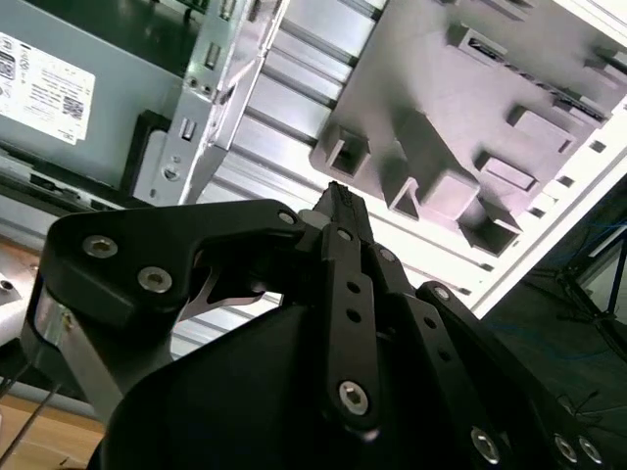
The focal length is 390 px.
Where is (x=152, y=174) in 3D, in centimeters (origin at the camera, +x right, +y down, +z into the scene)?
(-8.5, -3.0, 20.6)

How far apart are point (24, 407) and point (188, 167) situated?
844mm

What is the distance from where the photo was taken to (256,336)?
7.6 cm

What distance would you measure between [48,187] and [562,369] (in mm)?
2059

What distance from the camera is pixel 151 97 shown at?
19.7cm

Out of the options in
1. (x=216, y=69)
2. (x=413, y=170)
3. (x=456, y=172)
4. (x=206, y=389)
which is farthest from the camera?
(x=413, y=170)

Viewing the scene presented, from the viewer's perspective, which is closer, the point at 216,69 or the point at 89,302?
the point at 89,302

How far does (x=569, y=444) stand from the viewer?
0.080 m

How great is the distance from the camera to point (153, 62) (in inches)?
7.48

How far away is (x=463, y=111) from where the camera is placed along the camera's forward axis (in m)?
0.340

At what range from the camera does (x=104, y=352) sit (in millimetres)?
69

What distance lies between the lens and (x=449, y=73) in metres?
0.324

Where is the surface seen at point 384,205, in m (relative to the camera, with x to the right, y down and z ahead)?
(0.074, -0.027, 0.399)

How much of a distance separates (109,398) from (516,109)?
37.0cm

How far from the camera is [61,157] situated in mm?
216

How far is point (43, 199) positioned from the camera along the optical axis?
0.220m

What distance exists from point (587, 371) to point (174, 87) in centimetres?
212.1

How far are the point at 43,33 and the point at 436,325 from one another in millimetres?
217

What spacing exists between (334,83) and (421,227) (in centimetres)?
17.4

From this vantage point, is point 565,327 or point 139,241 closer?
point 139,241

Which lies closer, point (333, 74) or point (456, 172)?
point (456, 172)

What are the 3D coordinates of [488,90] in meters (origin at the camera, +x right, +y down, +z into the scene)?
(0.151, -0.121, 0.330)

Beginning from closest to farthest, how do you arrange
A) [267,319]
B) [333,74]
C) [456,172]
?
[267,319]
[456,172]
[333,74]
